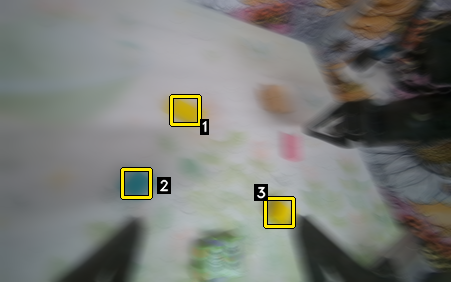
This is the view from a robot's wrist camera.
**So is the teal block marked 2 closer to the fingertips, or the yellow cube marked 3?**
The teal block

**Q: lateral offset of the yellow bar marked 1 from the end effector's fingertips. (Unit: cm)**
6.2 cm to the left

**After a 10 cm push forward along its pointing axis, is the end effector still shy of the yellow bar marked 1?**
Yes

